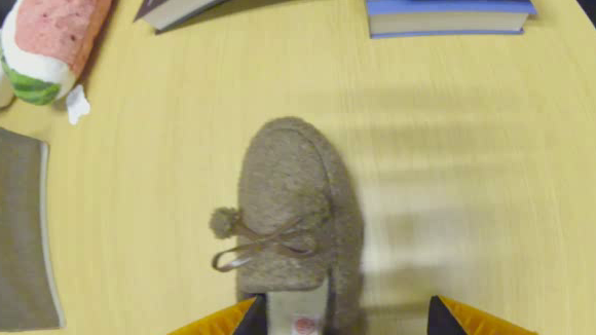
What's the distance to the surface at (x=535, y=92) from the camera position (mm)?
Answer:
approximately 234 millimetres
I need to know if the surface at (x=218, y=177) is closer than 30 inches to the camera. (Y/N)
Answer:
Y
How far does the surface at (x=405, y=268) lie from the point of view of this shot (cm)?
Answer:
approximately 21.7 centimetres
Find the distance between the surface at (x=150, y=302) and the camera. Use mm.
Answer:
approximately 264 millimetres
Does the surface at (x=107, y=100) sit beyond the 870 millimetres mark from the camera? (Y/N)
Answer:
N
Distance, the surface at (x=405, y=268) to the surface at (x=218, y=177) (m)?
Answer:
approximately 0.174 metres
